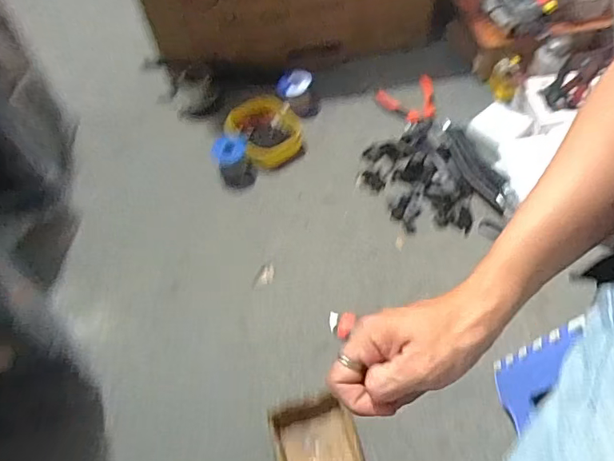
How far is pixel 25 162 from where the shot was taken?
849 millimetres

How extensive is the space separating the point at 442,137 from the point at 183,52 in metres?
0.56

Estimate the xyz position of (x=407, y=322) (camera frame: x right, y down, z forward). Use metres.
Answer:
(0.070, 0.064, 0.350)

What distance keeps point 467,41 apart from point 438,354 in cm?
95.8

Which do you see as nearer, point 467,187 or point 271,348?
point 271,348

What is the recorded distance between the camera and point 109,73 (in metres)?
1.06

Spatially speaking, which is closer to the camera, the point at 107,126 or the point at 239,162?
the point at 239,162

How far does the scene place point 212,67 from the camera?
1081mm

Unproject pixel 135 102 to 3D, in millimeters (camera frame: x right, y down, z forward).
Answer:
(-358, -268, 1056)

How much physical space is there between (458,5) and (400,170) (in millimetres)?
439

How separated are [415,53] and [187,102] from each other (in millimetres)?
527

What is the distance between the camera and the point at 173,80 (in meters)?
1.07

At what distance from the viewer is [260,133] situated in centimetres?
101.6

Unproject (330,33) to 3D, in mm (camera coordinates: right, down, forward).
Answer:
(52, -431, 1092)

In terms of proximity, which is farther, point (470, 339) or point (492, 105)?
point (492, 105)

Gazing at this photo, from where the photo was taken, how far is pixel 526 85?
0.94 meters

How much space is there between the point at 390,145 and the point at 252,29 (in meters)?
0.38

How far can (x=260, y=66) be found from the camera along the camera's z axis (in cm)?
110.6

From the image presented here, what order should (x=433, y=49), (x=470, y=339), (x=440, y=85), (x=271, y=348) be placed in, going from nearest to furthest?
(x=470, y=339) < (x=271, y=348) < (x=440, y=85) < (x=433, y=49)

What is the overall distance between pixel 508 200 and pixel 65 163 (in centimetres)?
80.7

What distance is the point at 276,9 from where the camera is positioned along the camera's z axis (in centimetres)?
100.8

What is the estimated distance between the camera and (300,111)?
1.02m

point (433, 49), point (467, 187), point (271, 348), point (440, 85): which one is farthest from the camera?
point (433, 49)
